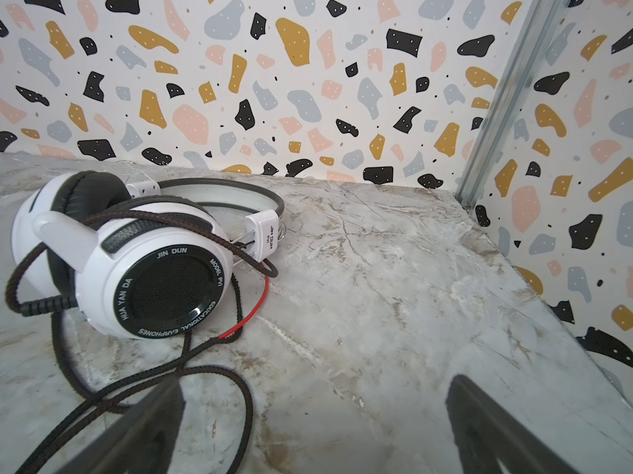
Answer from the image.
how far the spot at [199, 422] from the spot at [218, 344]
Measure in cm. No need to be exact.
5 cm

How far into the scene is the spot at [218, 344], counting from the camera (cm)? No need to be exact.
21 cm

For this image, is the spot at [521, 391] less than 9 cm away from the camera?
Nope

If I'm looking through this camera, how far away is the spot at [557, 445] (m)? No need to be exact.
0.19 m

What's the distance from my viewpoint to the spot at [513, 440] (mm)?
66 mm

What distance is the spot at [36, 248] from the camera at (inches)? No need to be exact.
6 in

